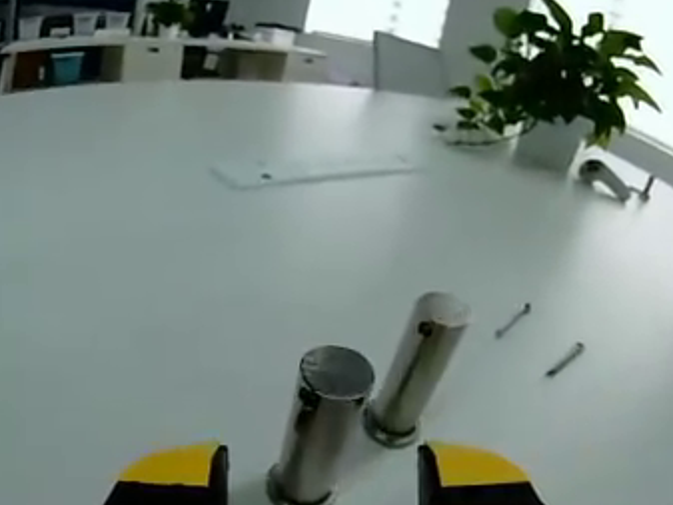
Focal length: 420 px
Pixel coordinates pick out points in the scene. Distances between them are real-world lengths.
Input: Report the point-to-point distance between the spot at x=302, y=266 and the spot at x=542, y=304.
Output: About 18.0 cm
Input: Order the spot at x=542, y=280 and the spot at x=186, y=470 by distance to the camera: which is closest?
Output: The spot at x=186, y=470
Input: I want the one farther from the camera, the spot at x=576, y=202 or the spot at x=240, y=266.
Output: The spot at x=576, y=202
Input: Using depth, how far is the spot at x=212, y=128 from the spot at x=186, y=470?
Output: About 49.3 cm
Input: please estimate depth for the spot at x=212, y=128
Output: About 51.4 cm
Input: For this image, determine the depth of the spot at x=542, y=304.
Output: About 29.0 cm
